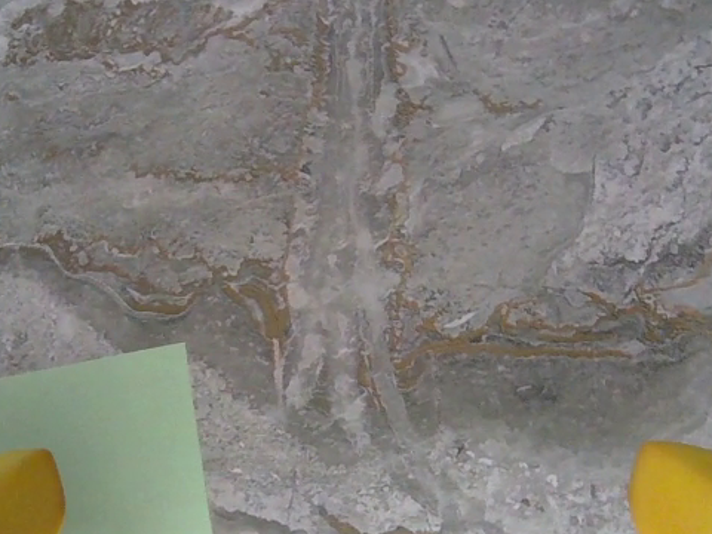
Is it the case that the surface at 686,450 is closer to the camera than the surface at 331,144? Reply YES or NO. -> YES
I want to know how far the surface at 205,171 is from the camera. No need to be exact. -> 21 cm
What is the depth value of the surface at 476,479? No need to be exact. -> 17 cm
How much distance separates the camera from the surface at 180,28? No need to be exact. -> 22 cm
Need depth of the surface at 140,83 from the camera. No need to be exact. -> 23 cm
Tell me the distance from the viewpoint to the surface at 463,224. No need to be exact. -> 18 cm
